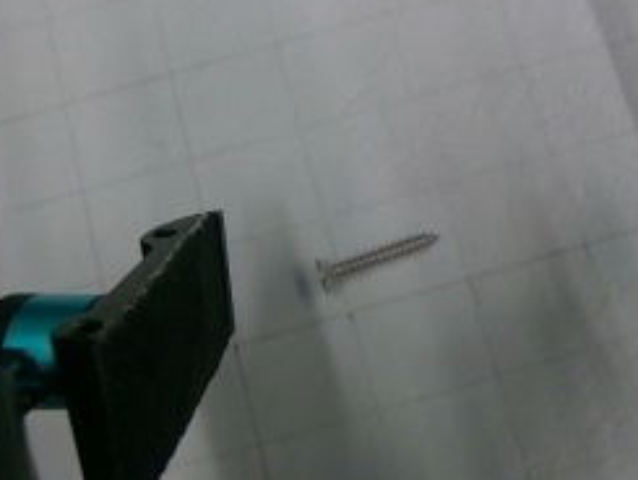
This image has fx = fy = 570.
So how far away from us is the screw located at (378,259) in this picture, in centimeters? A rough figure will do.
Approximately 11 cm.
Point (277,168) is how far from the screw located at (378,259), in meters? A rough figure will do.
About 0.03 m apart.
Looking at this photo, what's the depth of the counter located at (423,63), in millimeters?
Maybe 117 mm.
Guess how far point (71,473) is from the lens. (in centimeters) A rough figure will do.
The depth is 10 cm.
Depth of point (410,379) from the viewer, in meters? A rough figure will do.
Maybe 0.11 m.
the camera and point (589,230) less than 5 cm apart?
no
